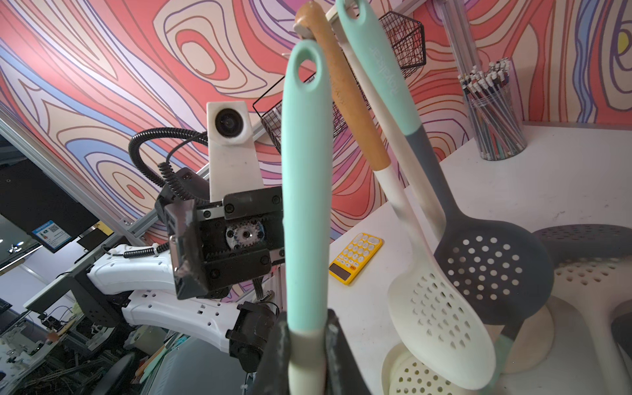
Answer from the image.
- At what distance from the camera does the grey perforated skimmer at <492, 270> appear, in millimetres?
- Approx. 235 mm
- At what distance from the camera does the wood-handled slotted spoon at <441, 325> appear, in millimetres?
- Approx. 240 mm
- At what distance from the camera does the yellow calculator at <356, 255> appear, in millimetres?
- Approx. 545 mm
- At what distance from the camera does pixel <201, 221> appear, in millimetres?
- Approx. 160 mm
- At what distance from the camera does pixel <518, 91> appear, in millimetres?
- Approx. 554 mm
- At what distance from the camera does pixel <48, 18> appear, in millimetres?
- Approx. 464 mm
